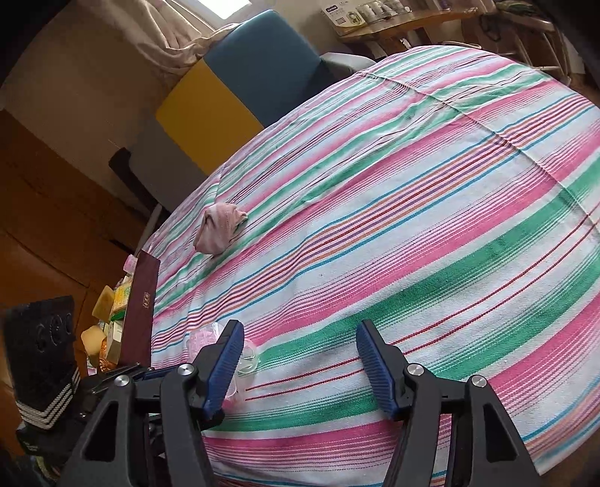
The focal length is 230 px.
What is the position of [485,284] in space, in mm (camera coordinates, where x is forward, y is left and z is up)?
(87, -92, -10)

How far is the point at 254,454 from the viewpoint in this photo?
0.111 m

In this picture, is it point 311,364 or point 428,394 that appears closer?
point 428,394

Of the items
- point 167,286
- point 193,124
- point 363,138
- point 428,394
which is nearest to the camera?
point 428,394

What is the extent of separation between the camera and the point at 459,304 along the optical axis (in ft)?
0.302

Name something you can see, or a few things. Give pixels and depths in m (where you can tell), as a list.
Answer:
- basket [204, 339]
- dark red box [140, 295]: 0.324 m
- blue chair [270, 63]
- sock [219, 228]: 0.245 m

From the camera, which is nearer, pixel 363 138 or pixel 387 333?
pixel 387 333

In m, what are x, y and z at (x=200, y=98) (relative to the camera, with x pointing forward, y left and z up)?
(0.736, 0.427, 0.706)

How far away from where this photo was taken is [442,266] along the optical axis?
107 millimetres

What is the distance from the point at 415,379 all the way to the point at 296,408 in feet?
0.252

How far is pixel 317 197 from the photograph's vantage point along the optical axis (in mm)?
202

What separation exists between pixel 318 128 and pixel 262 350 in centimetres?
28.2

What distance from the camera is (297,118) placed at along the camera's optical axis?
342mm

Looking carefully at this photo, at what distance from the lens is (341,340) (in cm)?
12.3

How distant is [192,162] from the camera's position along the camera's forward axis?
949 millimetres

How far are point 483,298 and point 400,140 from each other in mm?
156

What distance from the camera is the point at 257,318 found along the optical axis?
0.173 metres

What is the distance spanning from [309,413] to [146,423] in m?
0.086
